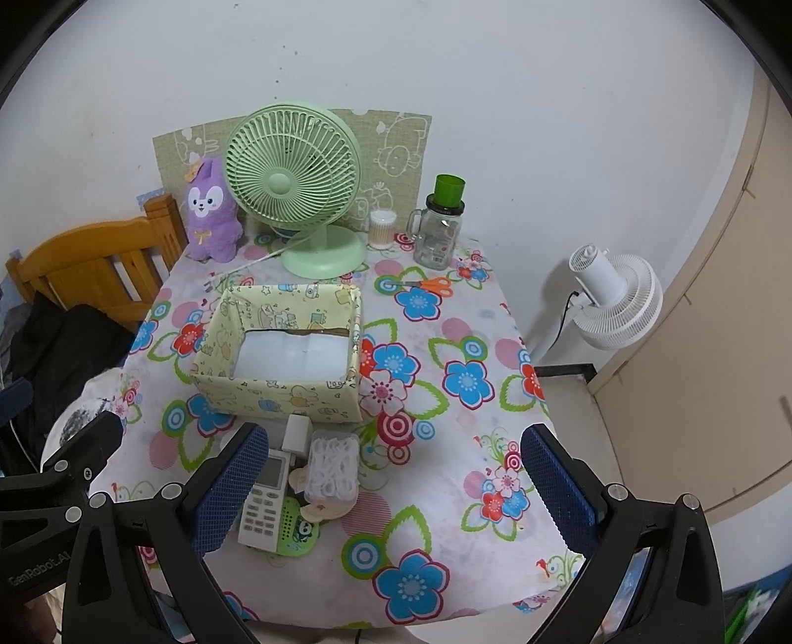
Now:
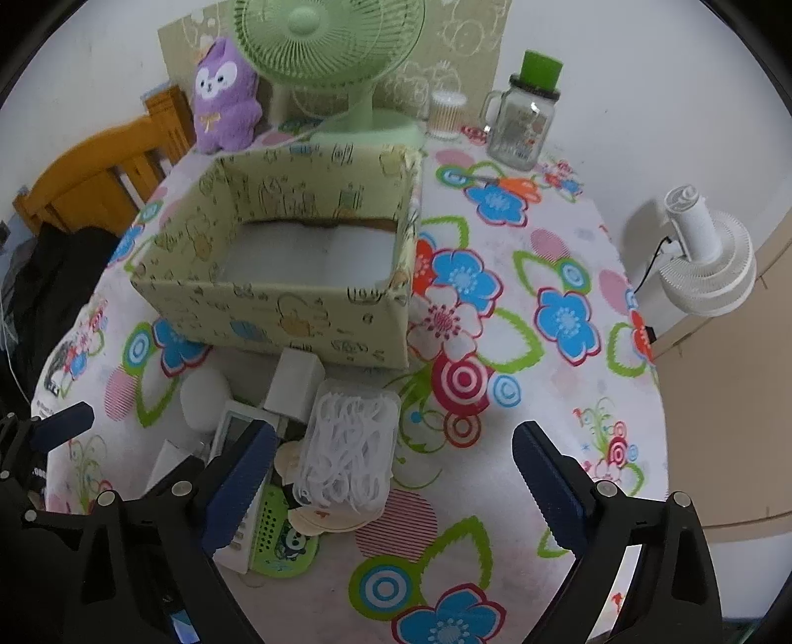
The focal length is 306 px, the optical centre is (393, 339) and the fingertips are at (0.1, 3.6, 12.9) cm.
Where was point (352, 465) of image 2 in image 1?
[335, 475]
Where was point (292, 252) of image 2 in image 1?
[282, 352]
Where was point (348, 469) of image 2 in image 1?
[333, 477]
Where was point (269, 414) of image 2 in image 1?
[284, 452]
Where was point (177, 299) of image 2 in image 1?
[227, 387]
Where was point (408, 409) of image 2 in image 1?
[364, 445]
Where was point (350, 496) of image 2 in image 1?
[336, 492]
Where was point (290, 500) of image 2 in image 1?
[301, 501]
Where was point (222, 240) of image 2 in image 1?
[235, 345]
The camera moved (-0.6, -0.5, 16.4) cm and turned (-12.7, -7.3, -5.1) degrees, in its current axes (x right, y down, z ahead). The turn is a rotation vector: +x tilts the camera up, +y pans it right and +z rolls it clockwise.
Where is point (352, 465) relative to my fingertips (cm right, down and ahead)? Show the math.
In image 1: (335, 475)
Lens distortion: too large to triangulate
Depth ≈ 17.4 cm
Right of the camera ≈ -2.5 cm
Down from the camera ≈ 7.7 cm
Offset = (right, down, depth) - fingertips = (-2.5, 7.7, 17.4) - (0.1, 3.6, 12.9) = (-2.6, 4.1, 4.5) cm
Between the fingers? no
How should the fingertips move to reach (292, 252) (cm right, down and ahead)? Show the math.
In image 1: (282, 352)
Lens distortion: small
Corrected for the turn = (282, 352) rotated by (12.7, 7.3, 5.1) degrees = (325, 276)
Shift in x = 325 - 292 = 33 px
Pixels from centre = 325 - 393 = -68 px
Depth = (focal length * move right - pixels from centre * move ahead) / shift = (306 * (-0.6) - (-68) * 16.4) / 33 = (-183.6 - (-1115.2)) / 33 = 931.6 / 33 = 28.2 cm
Right of the camera ≈ -10.0 cm
Down from the camera ≈ -8.5 cm
Offset = (right, down, depth) - fingertips = (-10.0, -8.5, 28.2) - (0.1, 3.6, 12.9) = (-10.1, -12.1, 15.3) cm
Between the fingers? no
